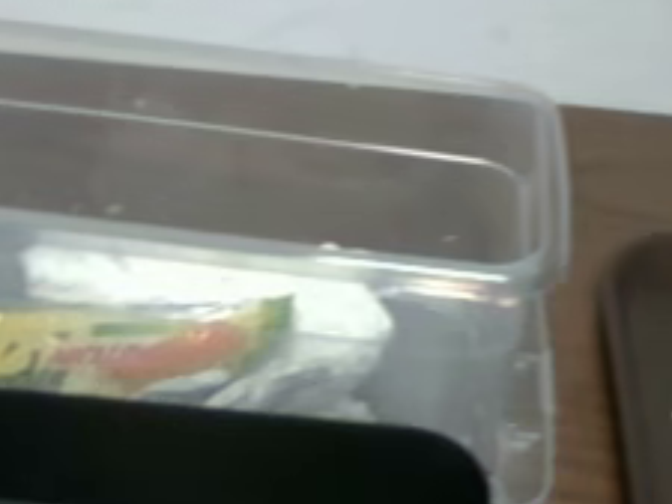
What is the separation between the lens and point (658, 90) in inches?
23.27

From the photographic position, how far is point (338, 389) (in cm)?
30.0

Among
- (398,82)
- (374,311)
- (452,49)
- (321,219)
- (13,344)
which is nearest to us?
(374,311)

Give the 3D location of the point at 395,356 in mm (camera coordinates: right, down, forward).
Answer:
(18, 31, 287)

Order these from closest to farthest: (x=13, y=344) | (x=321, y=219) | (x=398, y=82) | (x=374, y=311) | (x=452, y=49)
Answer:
(x=374, y=311), (x=13, y=344), (x=398, y=82), (x=321, y=219), (x=452, y=49)

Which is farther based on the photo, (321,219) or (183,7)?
(183,7)

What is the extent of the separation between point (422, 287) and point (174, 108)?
182 mm

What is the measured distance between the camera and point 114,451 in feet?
1.030

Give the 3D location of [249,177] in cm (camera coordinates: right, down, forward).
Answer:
(-3.5, -3.2, 42.4)

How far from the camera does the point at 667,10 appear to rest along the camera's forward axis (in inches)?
22.18

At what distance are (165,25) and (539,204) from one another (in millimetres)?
369

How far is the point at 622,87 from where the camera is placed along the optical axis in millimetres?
593

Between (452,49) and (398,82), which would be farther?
(452,49)

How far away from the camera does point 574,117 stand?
0.592m

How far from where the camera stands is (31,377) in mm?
329

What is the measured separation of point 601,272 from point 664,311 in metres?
0.037

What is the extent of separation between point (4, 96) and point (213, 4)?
20.9 centimetres

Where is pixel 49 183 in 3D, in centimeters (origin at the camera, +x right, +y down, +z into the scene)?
(-12.3, -3.0, 44.4)

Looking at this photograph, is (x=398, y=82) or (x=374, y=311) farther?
(x=398, y=82)

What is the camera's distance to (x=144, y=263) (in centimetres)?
28.2

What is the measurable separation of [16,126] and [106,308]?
0.161 m

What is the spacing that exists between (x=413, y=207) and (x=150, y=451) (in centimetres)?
15.4

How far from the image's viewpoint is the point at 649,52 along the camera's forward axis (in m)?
0.578
